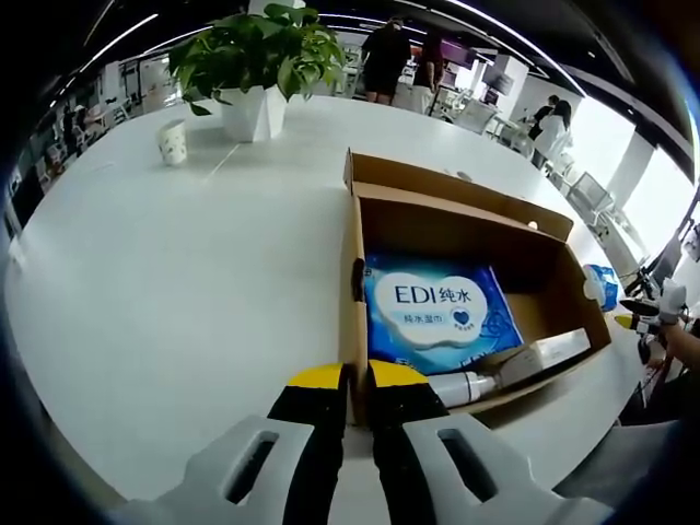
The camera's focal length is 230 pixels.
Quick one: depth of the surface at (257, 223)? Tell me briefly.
Seen from the camera, the surface at (257, 223) lies at a depth of 26.3 centimeters.
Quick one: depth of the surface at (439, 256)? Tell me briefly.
Seen from the camera, the surface at (439, 256) lies at a depth of 22.8 centimeters.
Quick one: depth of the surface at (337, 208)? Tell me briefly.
Seen from the camera, the surface at (337, 208) lies at a depth of 30.4 centimeters.
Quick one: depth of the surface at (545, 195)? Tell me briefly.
Seen from the camera, the surface at (545, 195) lies at a depth of 58.6 centimeters.
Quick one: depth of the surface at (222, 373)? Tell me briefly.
Seen from the camera, the surface at (222, 373) lies at a depth of 15.0 centimeters.
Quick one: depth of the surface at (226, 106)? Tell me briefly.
Seen from the camera, the surface at (226, 106) lies at a depth of 32.5 centimeters.
